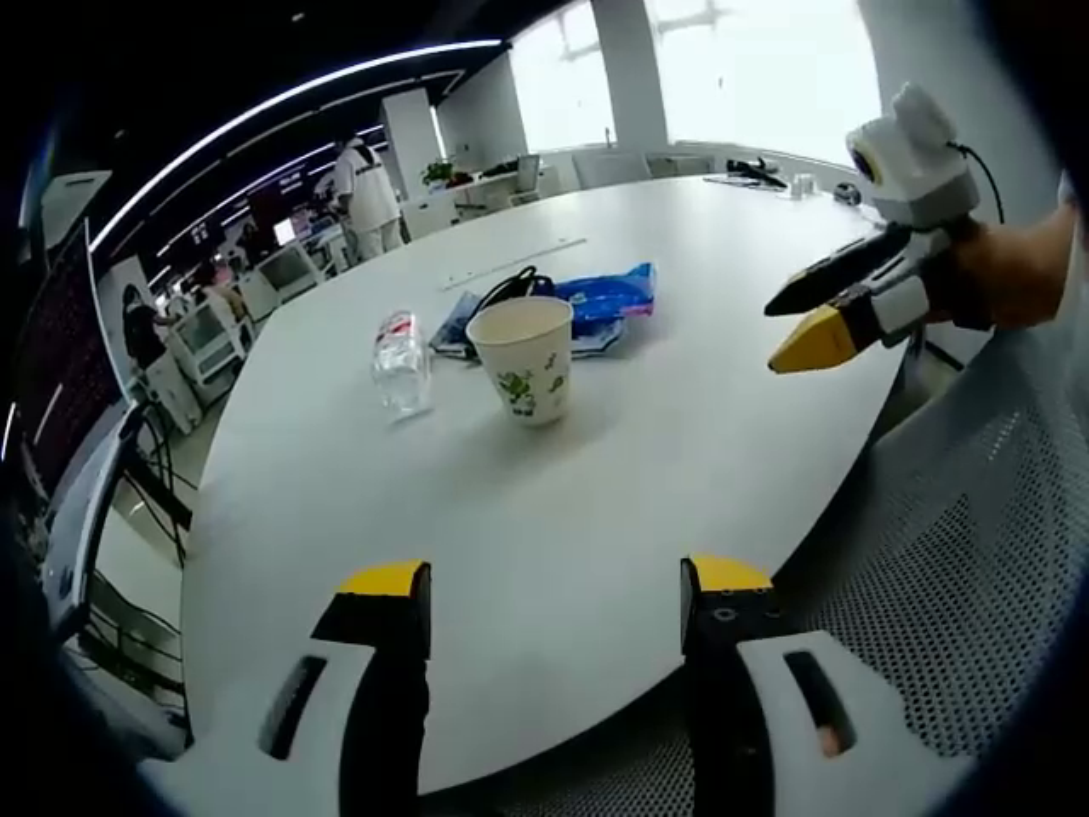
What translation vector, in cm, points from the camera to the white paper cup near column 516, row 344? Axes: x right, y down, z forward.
[-2.4, -3.7, 22.0]
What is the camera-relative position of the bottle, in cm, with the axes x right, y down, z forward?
[-13.6, -3.3, 29.2]
